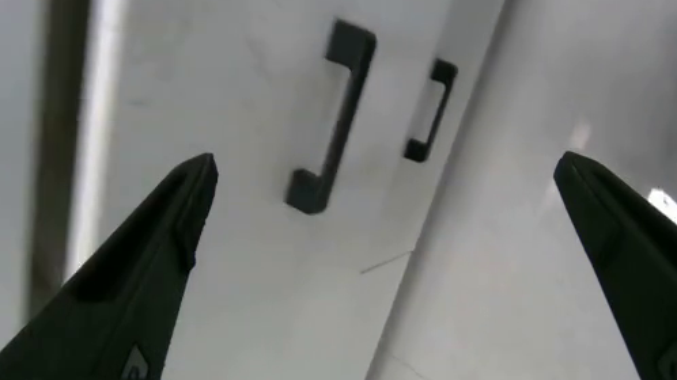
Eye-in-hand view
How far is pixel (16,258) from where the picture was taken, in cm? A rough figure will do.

Approx. 21 centimeters

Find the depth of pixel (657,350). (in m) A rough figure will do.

Approx. 0.08 meters

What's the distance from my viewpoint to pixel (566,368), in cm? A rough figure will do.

Approx. 61 centimeters

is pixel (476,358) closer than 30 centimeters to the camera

No

